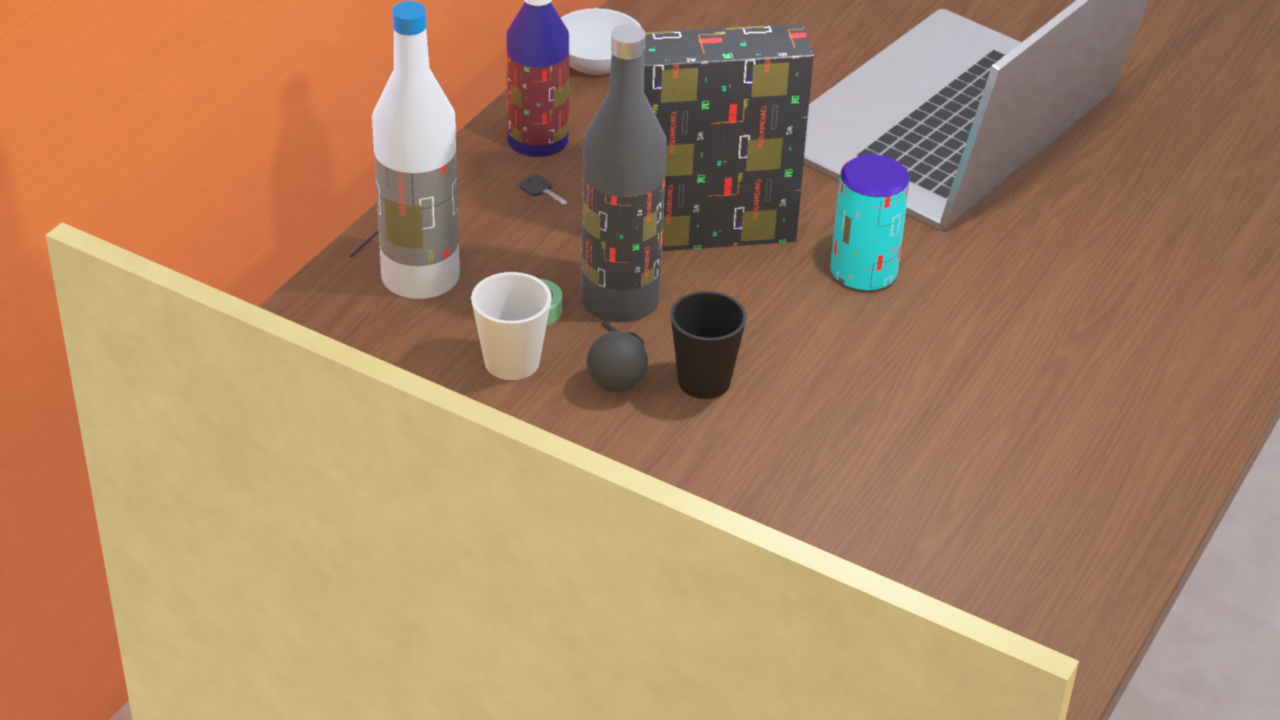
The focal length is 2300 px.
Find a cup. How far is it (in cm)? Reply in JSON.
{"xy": [706, 341], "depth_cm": 205.3}
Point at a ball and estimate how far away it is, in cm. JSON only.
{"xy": [617, 361], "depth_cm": 207.7}
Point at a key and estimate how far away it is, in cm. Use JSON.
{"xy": [539, 188], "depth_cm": 234.1}
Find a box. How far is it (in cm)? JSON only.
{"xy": [730, 132], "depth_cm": 219.0}
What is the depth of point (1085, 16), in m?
2.27
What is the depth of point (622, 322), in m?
2.19
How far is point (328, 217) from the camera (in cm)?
283.0
